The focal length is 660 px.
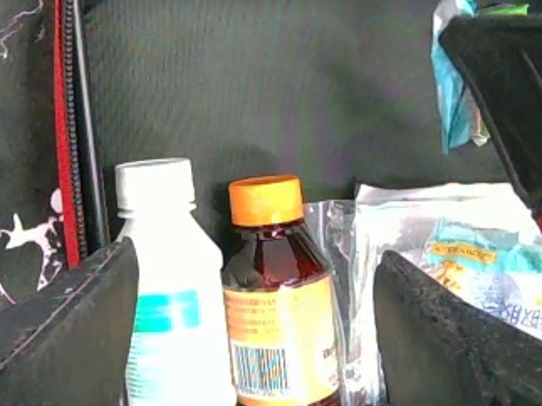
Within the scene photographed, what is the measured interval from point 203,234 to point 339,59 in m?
0.103

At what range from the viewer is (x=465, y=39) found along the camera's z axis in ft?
0.766

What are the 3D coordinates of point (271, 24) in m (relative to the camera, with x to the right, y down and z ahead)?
(0.000, -0.078, 0.284)

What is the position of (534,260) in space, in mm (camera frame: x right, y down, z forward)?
(111, 24, 279)

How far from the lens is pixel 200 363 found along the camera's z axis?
244 mm

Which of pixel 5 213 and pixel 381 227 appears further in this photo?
pixel 381 227

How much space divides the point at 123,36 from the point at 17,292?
0.371 ft

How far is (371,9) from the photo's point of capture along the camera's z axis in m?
0.298

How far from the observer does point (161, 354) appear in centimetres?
23.7

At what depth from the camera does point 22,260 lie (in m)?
0.267

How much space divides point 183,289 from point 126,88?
8.7cm

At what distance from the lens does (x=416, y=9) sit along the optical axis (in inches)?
12.01

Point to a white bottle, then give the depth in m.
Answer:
(168, 317), 0.236 m

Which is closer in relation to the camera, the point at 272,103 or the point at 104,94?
the point at 104,94

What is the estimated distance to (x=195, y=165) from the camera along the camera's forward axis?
27.7 cm

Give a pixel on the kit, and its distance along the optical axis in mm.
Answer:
(79, 108), 191 mm

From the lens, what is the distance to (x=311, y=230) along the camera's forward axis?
28.1 cm

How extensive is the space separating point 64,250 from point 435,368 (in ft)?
0.677

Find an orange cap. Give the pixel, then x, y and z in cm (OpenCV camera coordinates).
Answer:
[267, 202], at (-0.1, -0.1, 25.4)

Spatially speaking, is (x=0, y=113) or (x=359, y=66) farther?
(x=359, y=66)
